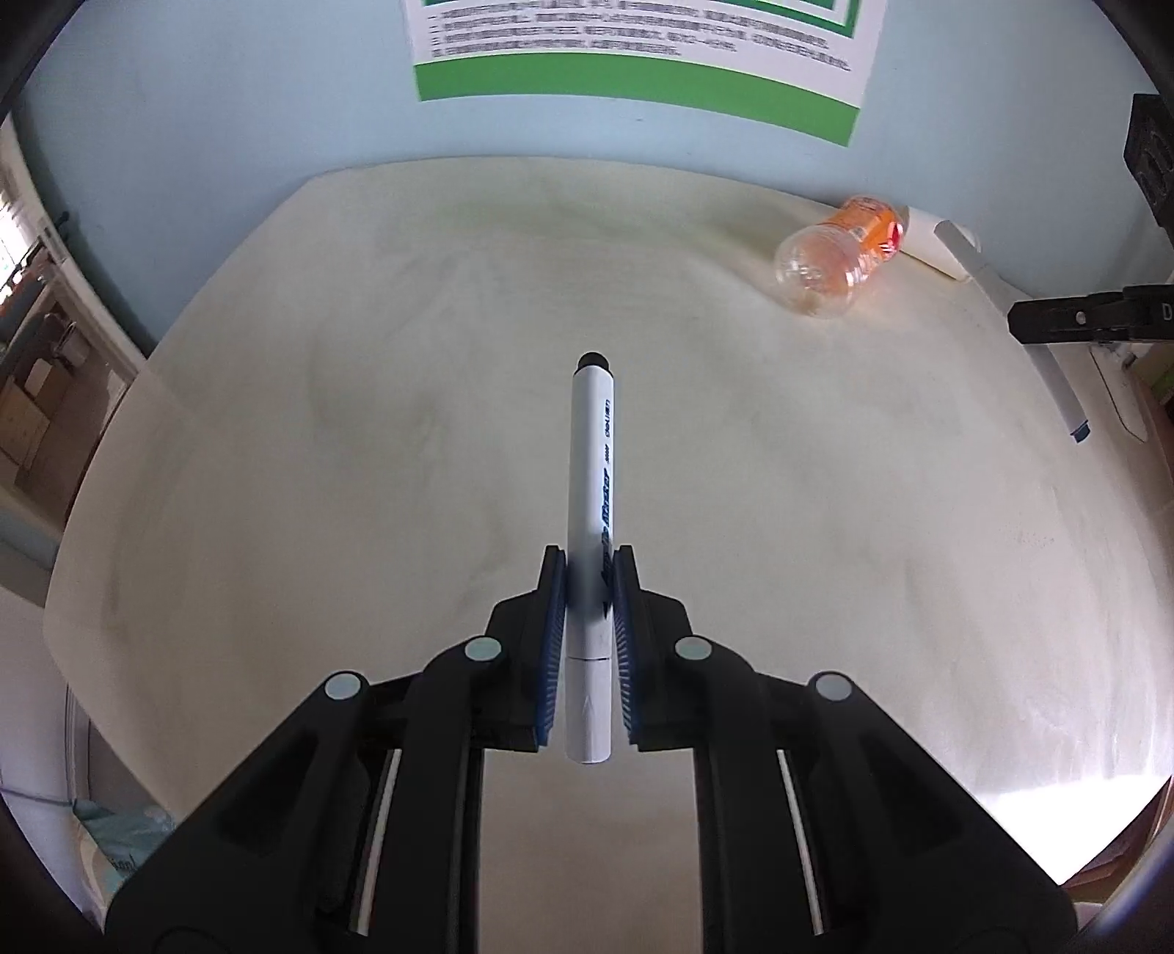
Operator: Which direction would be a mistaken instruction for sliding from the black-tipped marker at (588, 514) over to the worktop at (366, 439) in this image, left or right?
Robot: right
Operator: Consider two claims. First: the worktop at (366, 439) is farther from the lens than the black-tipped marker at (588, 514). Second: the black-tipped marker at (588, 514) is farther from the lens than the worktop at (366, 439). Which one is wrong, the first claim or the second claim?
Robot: the second claim
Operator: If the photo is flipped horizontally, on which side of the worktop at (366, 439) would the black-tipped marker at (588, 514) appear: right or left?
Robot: left
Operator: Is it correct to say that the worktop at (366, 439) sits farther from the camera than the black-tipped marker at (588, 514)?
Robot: yes
